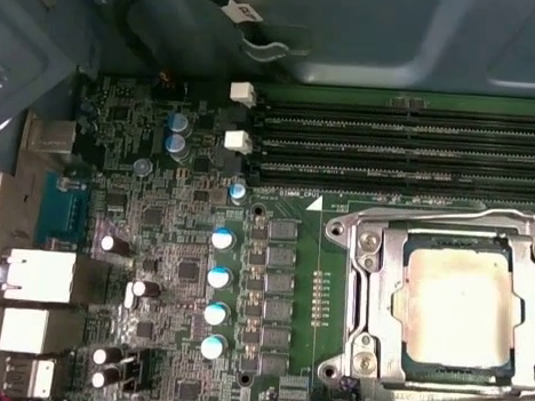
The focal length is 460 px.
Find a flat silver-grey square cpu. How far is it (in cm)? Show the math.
Position in the image: (455, 304)
Edge pixels: (448, 366), (459, 250)
Size in the image = √((459 - 448)² + (366 - 250)²) = 117 px
True size ≈ 4.4 cm
Distance from the camera = focal length × true size / size in the image = 460 × 4.4 / 117 = 17.3 cm
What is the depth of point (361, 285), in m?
0.177
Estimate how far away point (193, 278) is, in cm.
18.1
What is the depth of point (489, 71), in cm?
18.1
